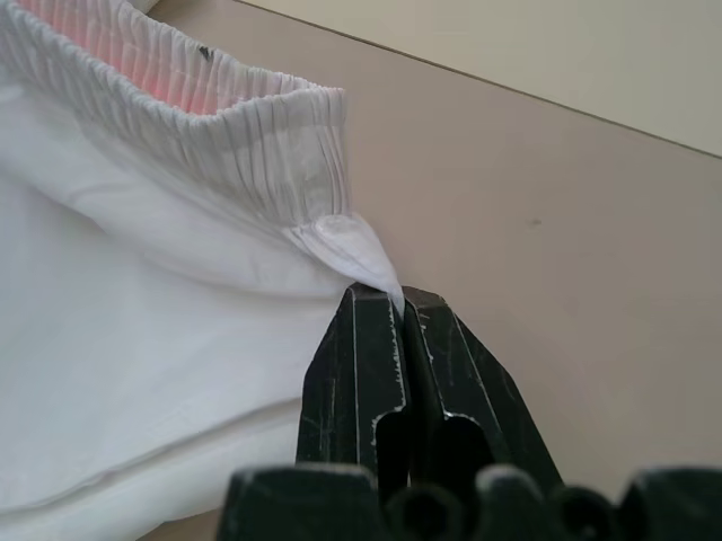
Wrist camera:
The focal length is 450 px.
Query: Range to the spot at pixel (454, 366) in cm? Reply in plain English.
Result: Maybe 6.4 cm.
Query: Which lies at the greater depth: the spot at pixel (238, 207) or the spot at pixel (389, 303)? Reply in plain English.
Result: The spot at pixel (238, 207) lies farther out.
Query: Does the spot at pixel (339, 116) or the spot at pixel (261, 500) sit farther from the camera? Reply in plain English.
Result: The spot at pixel (339, 116) is the farther one.
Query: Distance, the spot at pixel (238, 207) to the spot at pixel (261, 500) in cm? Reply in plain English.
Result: About 6.9 cm, straight-line.
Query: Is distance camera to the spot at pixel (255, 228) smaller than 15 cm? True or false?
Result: true
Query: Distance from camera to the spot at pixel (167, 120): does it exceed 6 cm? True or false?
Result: true
